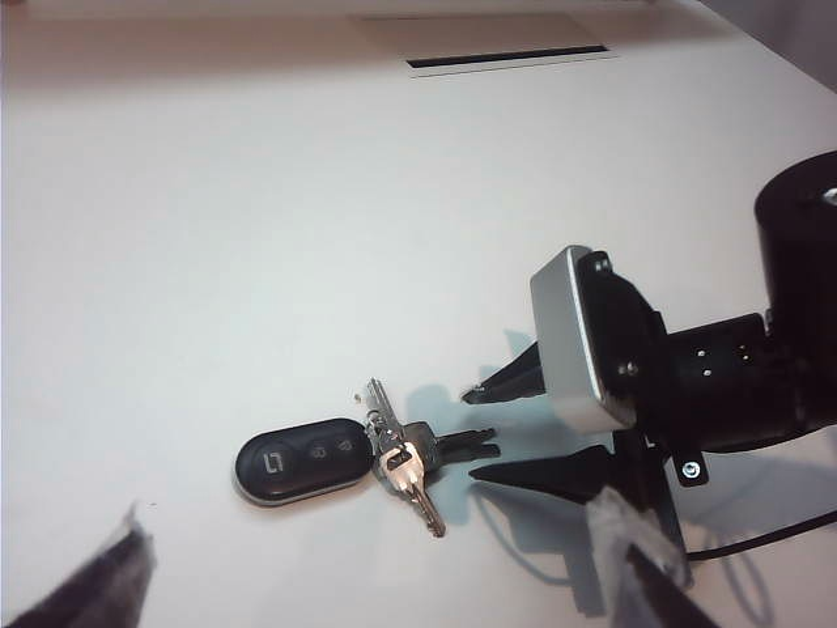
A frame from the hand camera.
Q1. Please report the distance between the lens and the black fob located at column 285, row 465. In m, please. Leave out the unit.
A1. 0.281

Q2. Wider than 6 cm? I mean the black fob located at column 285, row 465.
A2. No

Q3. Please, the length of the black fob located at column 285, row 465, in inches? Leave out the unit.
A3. 2.6

